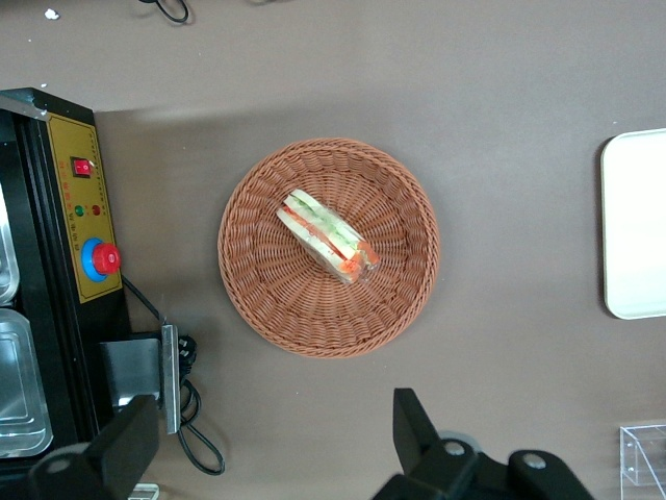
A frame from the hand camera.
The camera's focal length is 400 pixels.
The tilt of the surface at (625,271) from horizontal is 0°.
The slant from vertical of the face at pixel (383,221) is 88°.
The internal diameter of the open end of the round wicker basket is 11 in.
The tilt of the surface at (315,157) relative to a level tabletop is 59°.
